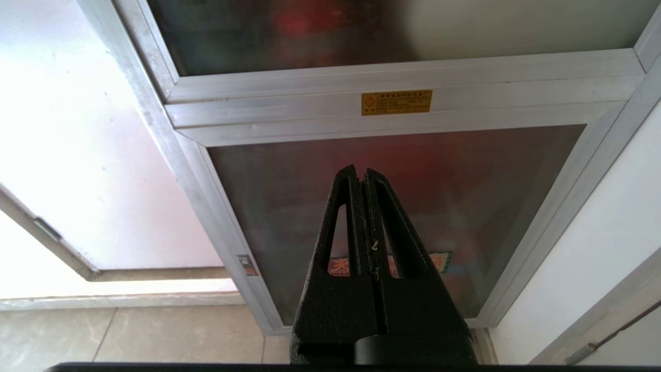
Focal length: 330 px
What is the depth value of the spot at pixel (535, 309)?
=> 0.78 m
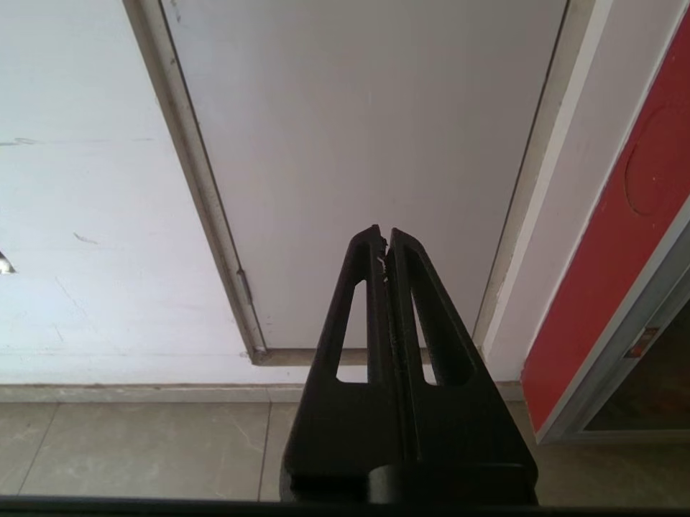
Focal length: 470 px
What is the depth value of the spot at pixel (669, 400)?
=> 0.88 m
